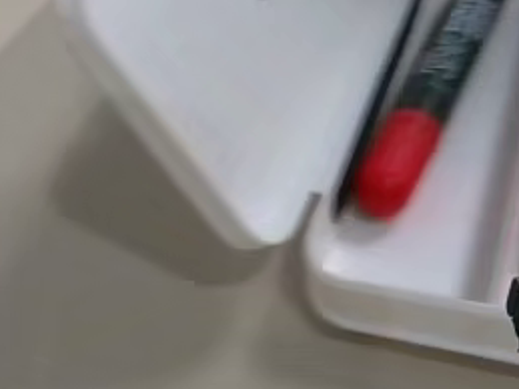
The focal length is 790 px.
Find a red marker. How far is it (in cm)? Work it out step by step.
Location: (405, 139)
Endpoints: (407, 76), (455, 101)
Apparent span = √((455 − 407)² + (101 − 76)²) = 54 px
Real span ≈ 1.6 cm
Depth = focal length × real span / apparent span = 790 × 1.6 / 54 = 23.4 cm
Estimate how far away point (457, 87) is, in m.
0.242
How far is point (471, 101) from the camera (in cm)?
25.0
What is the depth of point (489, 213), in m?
0.217
